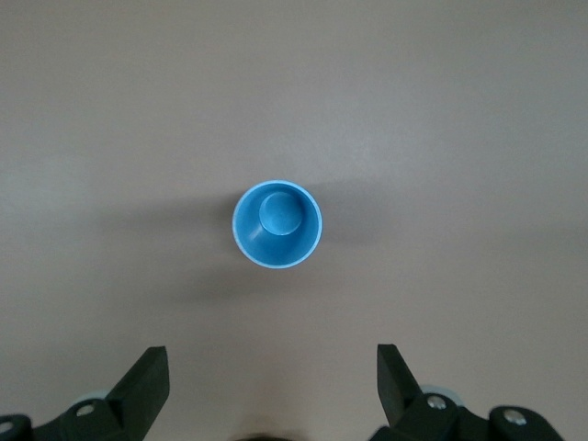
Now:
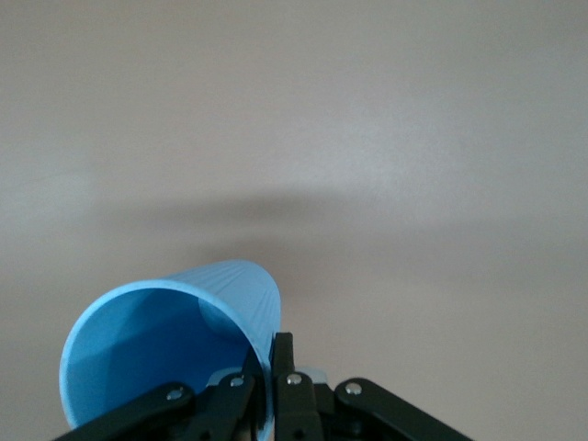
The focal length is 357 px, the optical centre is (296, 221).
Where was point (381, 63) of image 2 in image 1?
[358, 43]
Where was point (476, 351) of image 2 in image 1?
[452, 304]
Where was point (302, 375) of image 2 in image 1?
on the gripper
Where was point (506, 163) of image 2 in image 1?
[473, 133]
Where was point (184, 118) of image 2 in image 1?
[176, 98]
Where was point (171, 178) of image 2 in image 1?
[166, 156]
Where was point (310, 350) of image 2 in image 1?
[302, 312]
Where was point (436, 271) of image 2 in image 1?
[415, 233]
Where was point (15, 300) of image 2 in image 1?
[17, 280]
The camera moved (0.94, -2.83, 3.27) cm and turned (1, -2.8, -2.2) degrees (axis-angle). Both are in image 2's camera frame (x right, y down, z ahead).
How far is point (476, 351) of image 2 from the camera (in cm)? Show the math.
In image 1: (452, 304)
Lens distortion: small
Corrected for the turn = (452, 304) rotated by (-1, 2.8, 2.2) degrees = (470, 319)
Parallax in y = 319 - 351 = -32 px
Pixels from centre = 319 - 221 = 98 px
Depth = (focal length × move down - pixels from centre × move ahead) / parallax = (357 × (-2.83) - 98 × 3.27) / (-32) = (-1010.31 - 320.46) / (-32) = -1330.77 / (-32) = 41.6 cm
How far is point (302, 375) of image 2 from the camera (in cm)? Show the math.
In image 1: it moves with the camera, so can't triangulate
Estimated depth ≈ 11.9 cm
